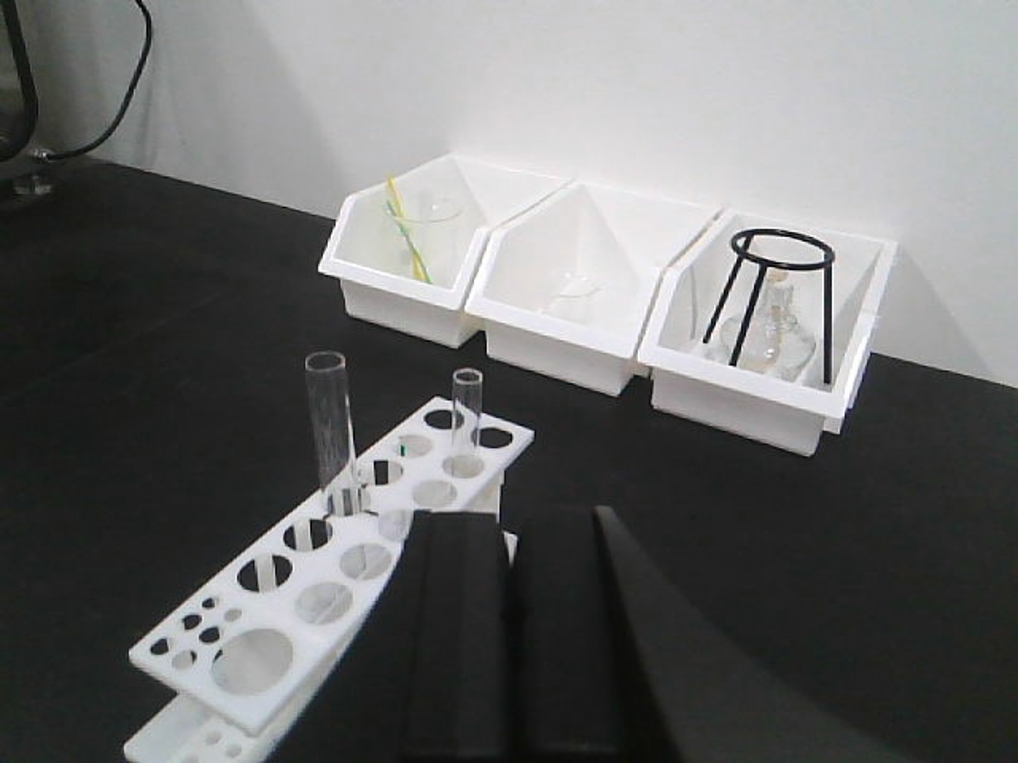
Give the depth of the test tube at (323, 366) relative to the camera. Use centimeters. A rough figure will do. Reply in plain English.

36 cm.

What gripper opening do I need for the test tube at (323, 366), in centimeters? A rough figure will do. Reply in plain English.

2 cm

